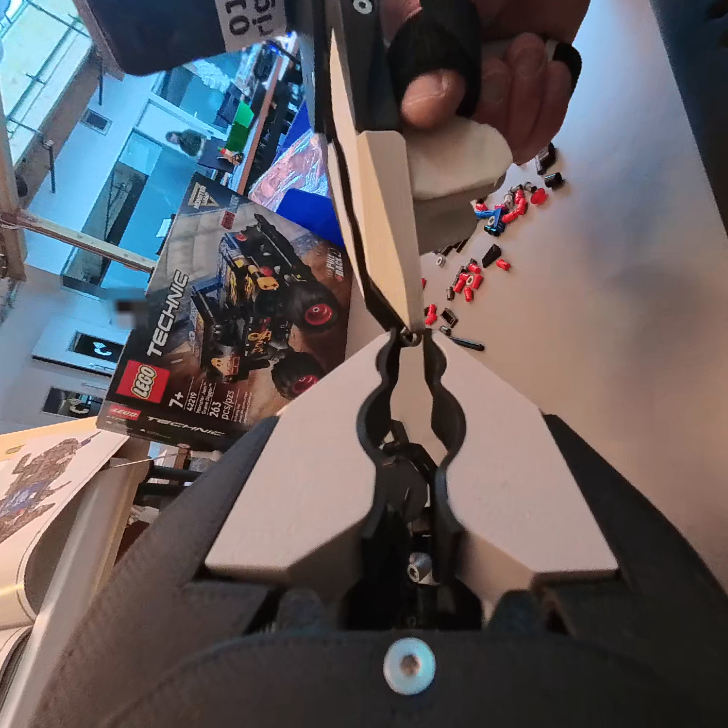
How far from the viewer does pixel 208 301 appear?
1.331 feet

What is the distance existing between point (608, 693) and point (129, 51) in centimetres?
24.1

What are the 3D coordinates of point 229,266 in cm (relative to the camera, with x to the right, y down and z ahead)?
(-12.7, -9.4, 43.3)

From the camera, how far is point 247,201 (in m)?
0.478

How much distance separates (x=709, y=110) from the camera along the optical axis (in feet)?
0.534

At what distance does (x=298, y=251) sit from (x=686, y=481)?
43.0 centimetres

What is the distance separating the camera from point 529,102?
17.1 cm

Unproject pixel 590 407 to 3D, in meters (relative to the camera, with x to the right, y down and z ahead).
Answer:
(0.109, 0.021, 0.185)

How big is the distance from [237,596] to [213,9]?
21.7 cm

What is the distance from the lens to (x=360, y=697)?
0.150 feet

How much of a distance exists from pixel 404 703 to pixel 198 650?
2.8 cm

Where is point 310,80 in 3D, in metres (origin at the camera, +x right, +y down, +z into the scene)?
(-0.021, -0.123, 0.190)

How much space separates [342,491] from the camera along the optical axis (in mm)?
76

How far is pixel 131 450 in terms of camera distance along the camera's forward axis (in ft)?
1.334

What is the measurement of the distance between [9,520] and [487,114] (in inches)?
16.86

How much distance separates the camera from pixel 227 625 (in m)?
0.058

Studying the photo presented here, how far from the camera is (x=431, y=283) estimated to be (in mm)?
349
